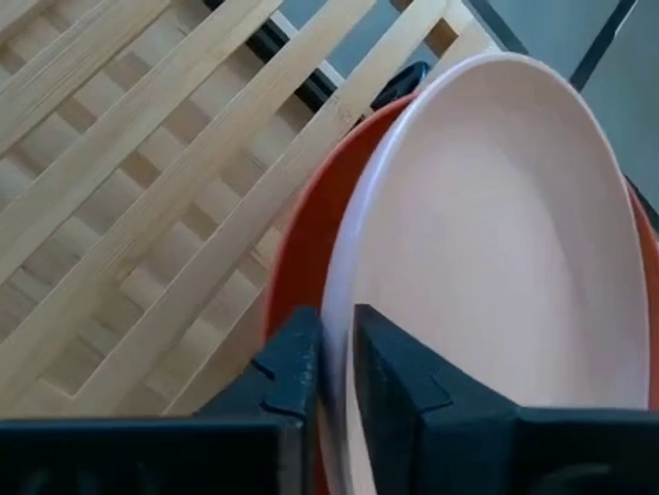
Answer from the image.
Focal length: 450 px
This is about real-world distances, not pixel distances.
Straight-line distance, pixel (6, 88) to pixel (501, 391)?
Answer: 7.8 inches.
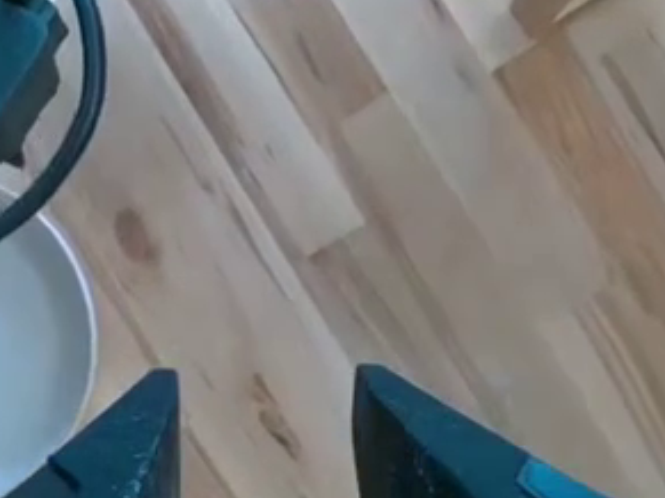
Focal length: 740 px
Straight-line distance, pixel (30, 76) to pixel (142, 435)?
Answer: 8.2 inches.
